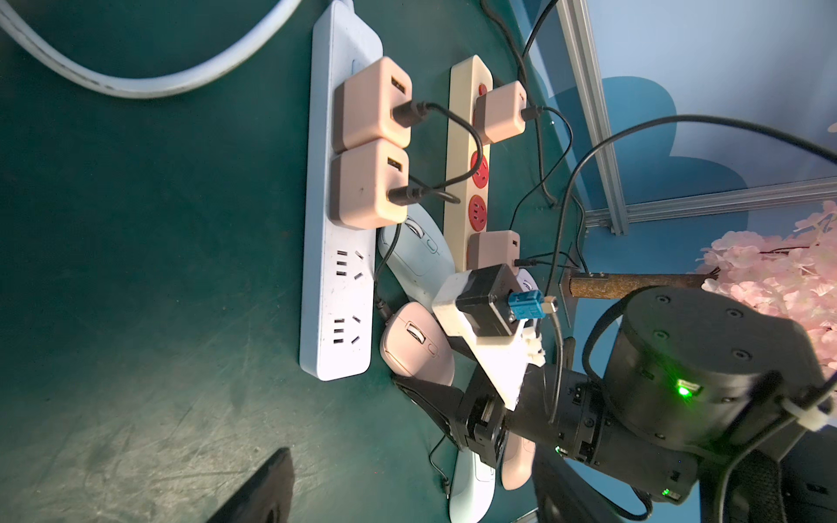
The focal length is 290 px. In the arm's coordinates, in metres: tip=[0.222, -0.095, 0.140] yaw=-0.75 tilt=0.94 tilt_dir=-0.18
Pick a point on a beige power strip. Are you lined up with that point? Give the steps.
Beige power strip: at (472, 82)
Spot straight below the gripper: (255, 371)
Error right in the image ≈ 0.199 m
Error up in the image ≈ 0.243 m
Image right, in the arm's axes = (cos(yaw), sin(yaw)) = (cos(-0.75), sin(-0.75)) = (0.732, -0.682)
Image up, in the arm's axes = (-sin(yaw), cos(yaw)) = (0.682, 0.732)
Move = error right * image right + error up * image up = 0.199 * (0.732, -0.682) + 0.243 * (0.682, 0.732) = (0.311, 0.042) m
New position = tip + move = (0.222, -0.095) + (0.311, 0.042) = (0.533, -0.053) m
Distance to move = sqrt(0.311^2 + 0.042^2) = 0.314 m
Lined up (within 0.02 m)? 0.314 >= 0.02, so no
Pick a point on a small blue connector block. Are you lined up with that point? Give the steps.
Small blue connector block: at (524, 302)
Spot straight below the gripper: (255, 371)
Error right in the image ≈ 0.091 m
Error up in the image ≈ 0.040 m
Image right, in the arm's axes = (cos(yaw), sin(yaw)) = (cos(-0.75), sin(-0.75)) = (0.732, -0.682)
Image up, in the arm's axes = (-sin(yaw), cos(yaw)) = (0.682, 0.732)
Move = error right * image right + error up * image up = 0.091 * (0.732, -0.682) + 0.040 * (0.682, 0.732) = (0.094, -0.033) m
New position = tip + move = (0.222, -0.095) + (0.094, -0.033) = (0.316, -0.128) m
Distance to move = sqrt(0.094^2 + (-0.033)^2) = 0.100 m
Lined up (within 0.02 m)? 0.100 >= 0.02, so no
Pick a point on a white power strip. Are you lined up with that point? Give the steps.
White power strip: at (338, 253)
Spot straight below the gripper: (255, 371)
Error right in the image ≈ 0.041 m
Error up in the image ≈ 0.068 m
Image right, in the arm's axes = (cos(yaw), sin(yaw)) = (cos(-0.75), sin(-0.75)) = (0.732, -0.682)
Image up, in the arm's axes = (-sin(yaw), cos(yaw)) = (0.682, 0.732)
Move = error right * image right + error up * image up = 0.041 * (0.732, -0.682) + 0.068 * (0.682, 0.732) = (0.076, 0.022) m
New position = tip + move = (0.222, -0.095) + (0.076, 0.022) = (0.298, -0.073) m
Distance to move = sqrt(0.076^2 + 0.022^2) = 0.079 m
Lined up (within 0.02 m)? 0.079 >= 0.02, so no
